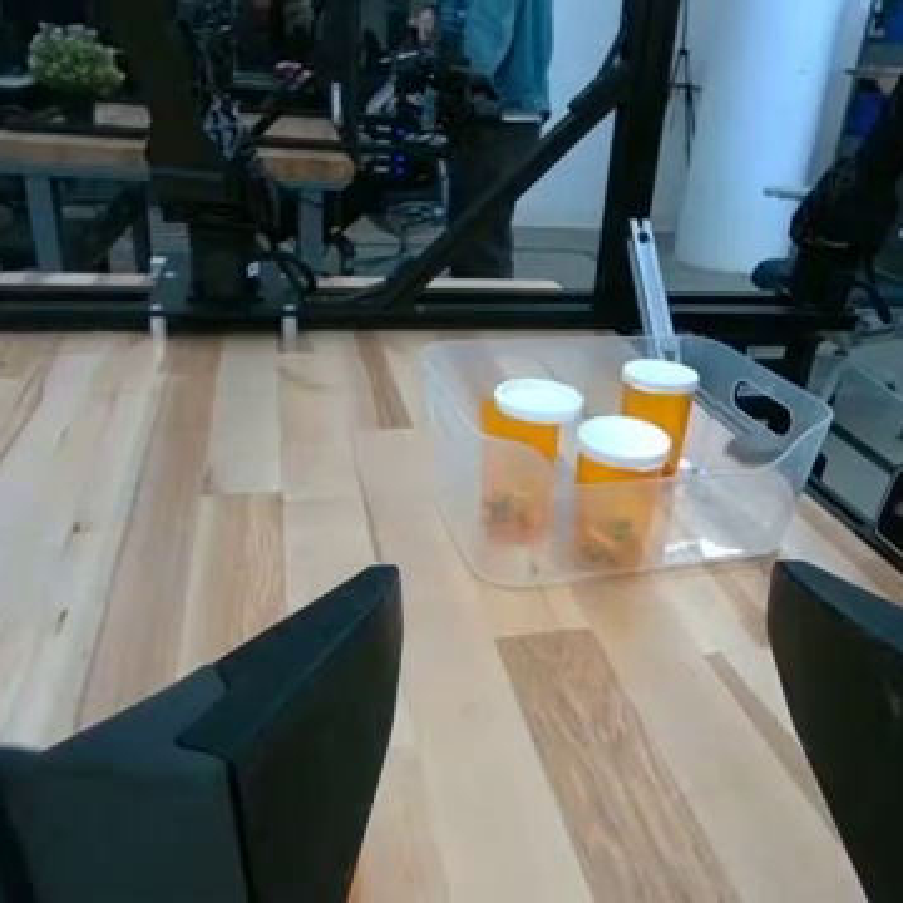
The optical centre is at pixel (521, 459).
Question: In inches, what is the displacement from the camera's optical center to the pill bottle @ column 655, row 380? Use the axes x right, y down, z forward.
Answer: (2.8, -1.7, 16.9)

